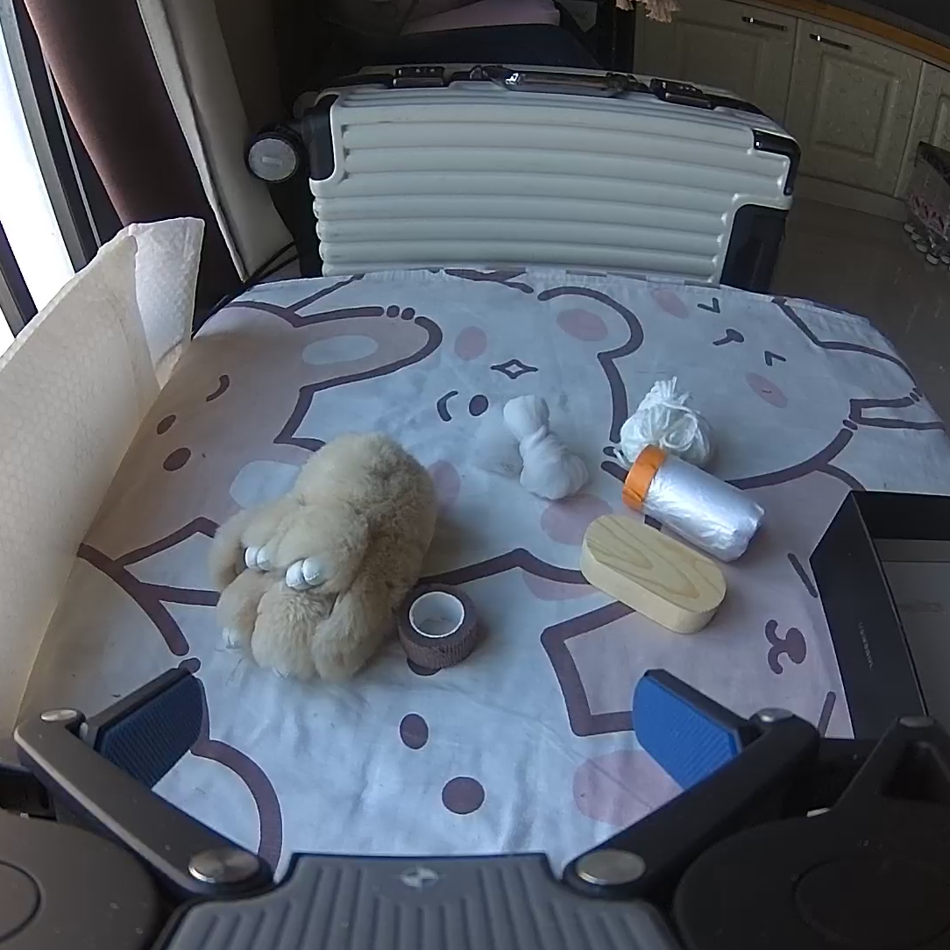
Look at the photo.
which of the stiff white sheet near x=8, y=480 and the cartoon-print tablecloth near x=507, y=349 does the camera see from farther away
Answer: The cartoon-print tablecloth
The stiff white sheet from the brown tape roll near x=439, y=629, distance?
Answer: Roughly 11.2 inches
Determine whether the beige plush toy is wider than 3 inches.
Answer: Yes
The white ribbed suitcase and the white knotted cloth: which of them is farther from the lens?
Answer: The white ribbed suitcase
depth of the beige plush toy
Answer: Roughly 13.0 inches
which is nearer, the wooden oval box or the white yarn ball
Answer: The wooden oval box
